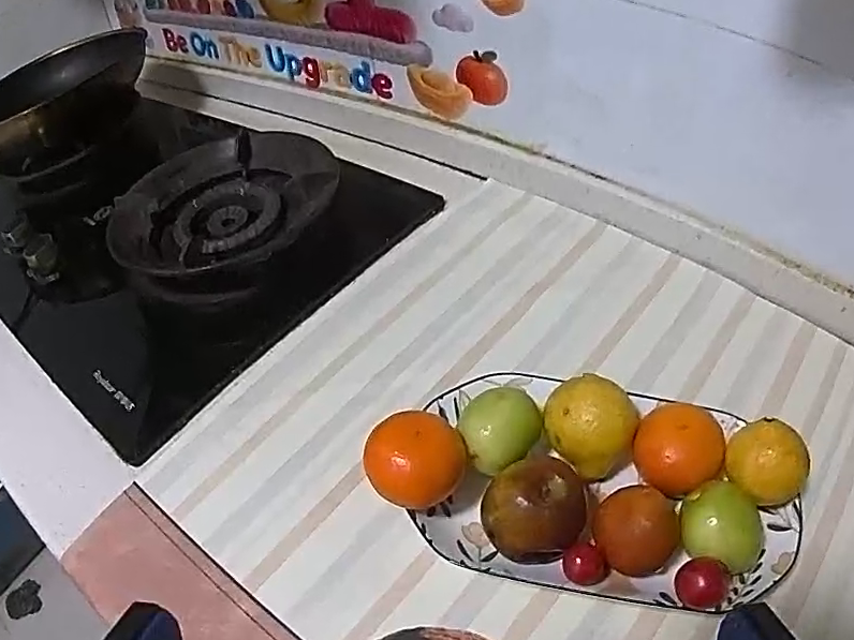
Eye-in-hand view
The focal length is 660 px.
Q1. Check which of the gas hob at pixel (227, 246) and the oval patterned plate at pixel (780, 562) is farther from the camera. Tell me briefly.
A1. The gas hob is the farther one.

Q2. What's the z-distance of the frying pan at pixel (56, 101) from the camera? Tell me briefly.
A2. Around 0.628 m.

Q3. Judging by the image, how wide do you think the dark red apple at pixel (535, 508) is? Tell me briefly.
A3. roughly 0.065 m

Q4. I'd like to know the distance between the frying pan at pixel (56, 101) and the oval patterned plate at pixel (780, 562). Tell me briefly.
A4. About 0.871 m, straight-line.

